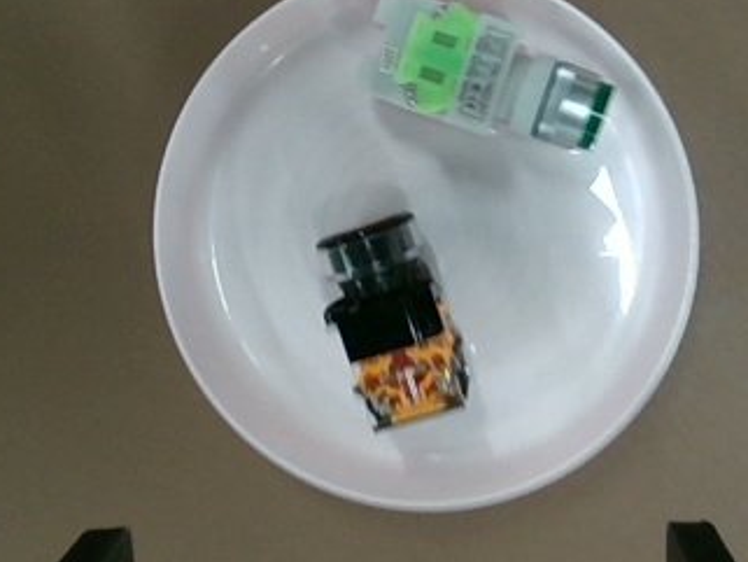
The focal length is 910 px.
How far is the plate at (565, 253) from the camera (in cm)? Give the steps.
Physical size ≈ 18.5 cm
Edges: (154, 235), (697, 235)
Apparent size = 697 - 154 = 543 px
Depth = focal length × physical size / apparent size = 910 × 18.5 / 543 = 31.0 cm
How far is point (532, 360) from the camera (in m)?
0.315
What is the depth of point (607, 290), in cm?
31.1
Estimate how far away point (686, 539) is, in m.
0.139
